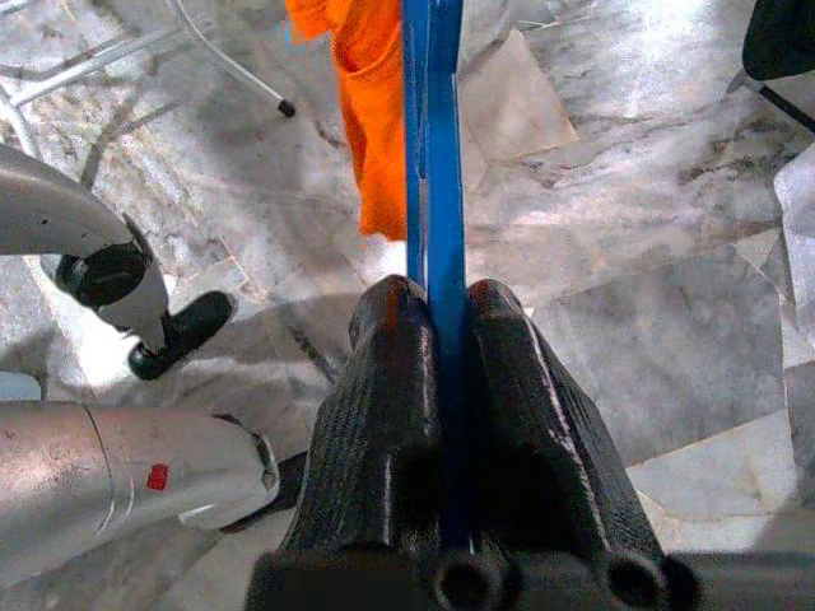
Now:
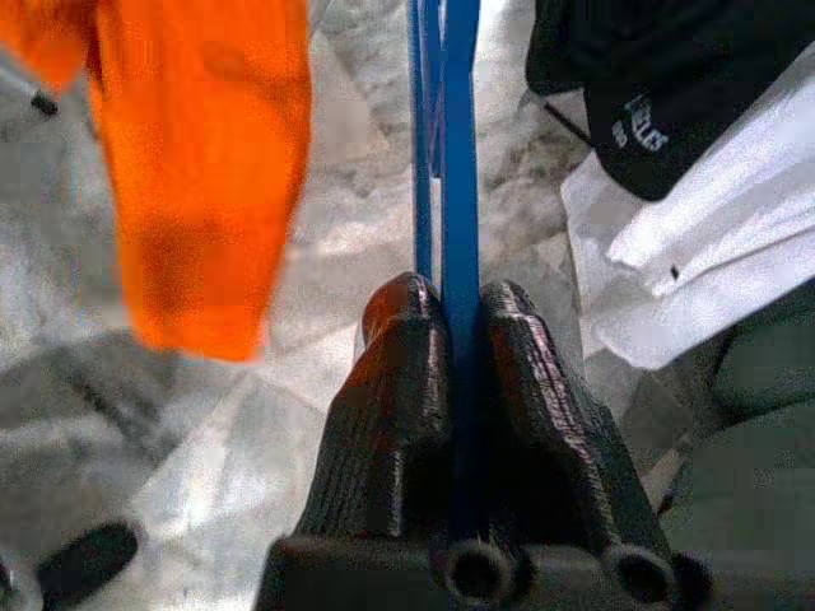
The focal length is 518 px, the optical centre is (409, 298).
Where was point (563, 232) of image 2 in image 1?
[770, 229]
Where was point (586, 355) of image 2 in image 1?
[788, 365]
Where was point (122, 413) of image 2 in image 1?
[328, 362]
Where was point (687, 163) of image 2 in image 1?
out of view
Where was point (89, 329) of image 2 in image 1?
[309, 291]
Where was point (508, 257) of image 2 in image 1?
[700, 253]
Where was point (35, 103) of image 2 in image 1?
[280, 109]
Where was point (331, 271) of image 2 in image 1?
[512, 257]
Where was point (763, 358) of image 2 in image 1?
out of view
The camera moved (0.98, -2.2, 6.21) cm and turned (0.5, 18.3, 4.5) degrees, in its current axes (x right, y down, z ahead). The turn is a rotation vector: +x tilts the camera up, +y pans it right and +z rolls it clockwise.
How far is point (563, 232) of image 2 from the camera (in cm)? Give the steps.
In image 1: (770, 229)
Lens distortion: small
Without the rotation = (770, 229) rotated by (-0.5, -18.3, -4.5) degrees = (558, 225)
Parallax in y = 225 - 232 = -7 px, too small to triangulate
Depth by eye ≈ 102.0 cm
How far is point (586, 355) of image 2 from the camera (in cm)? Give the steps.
In image 1: (788, 365)
Lens distortion: small
Without the rotation = (788, 365) rotated by (-0.5, -18.3, -4.5) degrees = (580, 340)
Parallax in y = 340 - 355 = -15 px
Pixels from centre = 340 - 298 = 42 px
Depth = (focal length · move down - pixels from centre · move ahead) / parallax = (518 · (-2.2) - 42 · 6.21) / (-15) = (-1139.6 - 260.82) / (-15) = -1400.42 / (-15) = 93.4 cm
